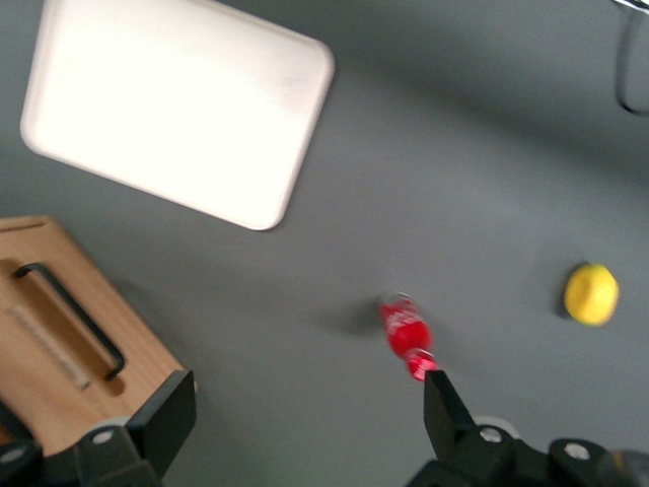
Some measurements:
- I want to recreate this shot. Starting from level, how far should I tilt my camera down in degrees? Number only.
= 80
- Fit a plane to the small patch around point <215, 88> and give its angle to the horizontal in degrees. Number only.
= 0
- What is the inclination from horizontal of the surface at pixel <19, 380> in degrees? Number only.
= 90
